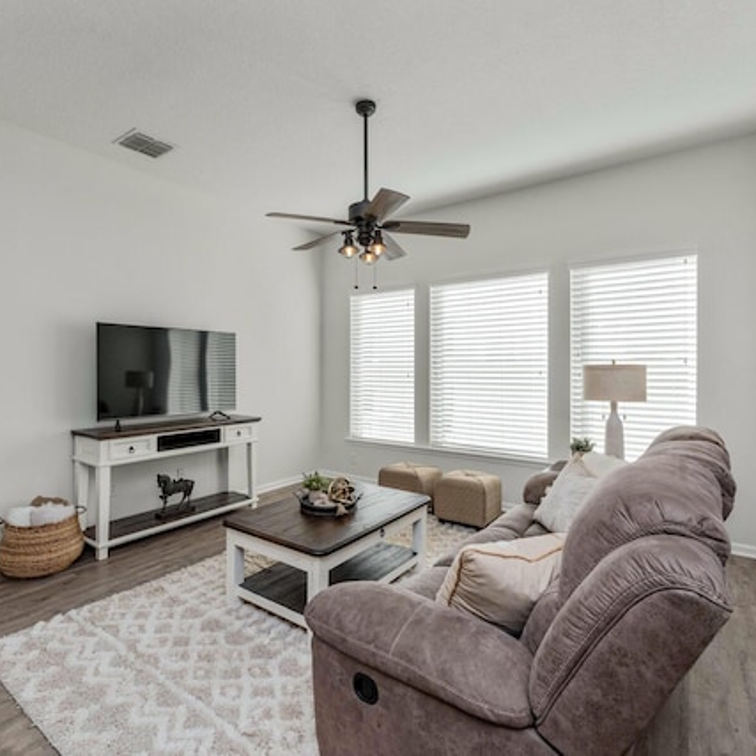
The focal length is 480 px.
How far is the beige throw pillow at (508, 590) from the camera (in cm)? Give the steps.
Edge pixels: (554, 532), (511, 634)
Real span ≈ 31.8 cm
Apparent span = √((554 - 511)² + (634 - 532)²) = 111 px
Distance from the camera = focal length · real span / apparent span = 480 · 31.8 / 111 = 137.5 cm
